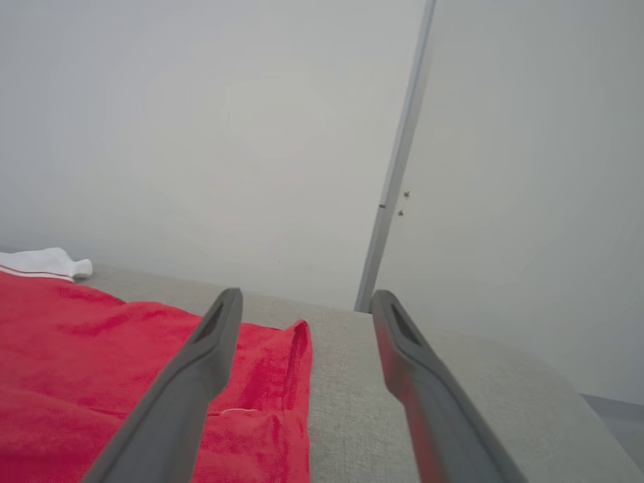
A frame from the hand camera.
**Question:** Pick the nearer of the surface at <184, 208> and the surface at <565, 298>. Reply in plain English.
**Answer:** Looking at the surface at <184, 208> and the surface at <565, 298>, the camera sits closer to the surface at <184, 208>.

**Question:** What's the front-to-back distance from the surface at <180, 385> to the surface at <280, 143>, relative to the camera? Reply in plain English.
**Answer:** The difference in camera distance, the surface at <280, 143> minus the surface at <180, 385>, is 45.2 centimeters.

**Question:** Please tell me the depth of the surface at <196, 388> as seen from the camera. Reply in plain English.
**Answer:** Seen from the camera, the surface at <196, 388> lies at a depth of 7.3 centimeters.

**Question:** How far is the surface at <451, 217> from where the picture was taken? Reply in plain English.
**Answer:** The depth of the surface at <451, 217> is 60.4 centimeters.

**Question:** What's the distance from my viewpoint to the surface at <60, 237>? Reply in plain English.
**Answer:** From the lens, the surface at <60, 237> is about 57.0 centimeters away.

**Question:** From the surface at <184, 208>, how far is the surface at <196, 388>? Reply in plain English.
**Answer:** The real-world distance between the surface at <184, 208> and the surface at <196, 388> is approximately 53.2 centimeters.

